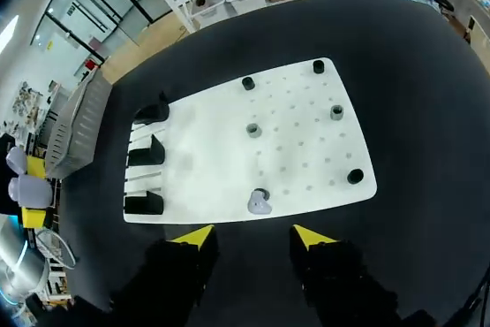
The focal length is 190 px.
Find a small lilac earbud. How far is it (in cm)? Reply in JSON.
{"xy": [257, 203], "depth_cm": 12.8}
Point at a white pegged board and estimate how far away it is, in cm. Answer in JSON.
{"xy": [290, 132], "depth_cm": 17.1}
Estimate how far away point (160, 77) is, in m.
0.272
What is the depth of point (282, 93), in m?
0.185
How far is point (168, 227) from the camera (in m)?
0.186
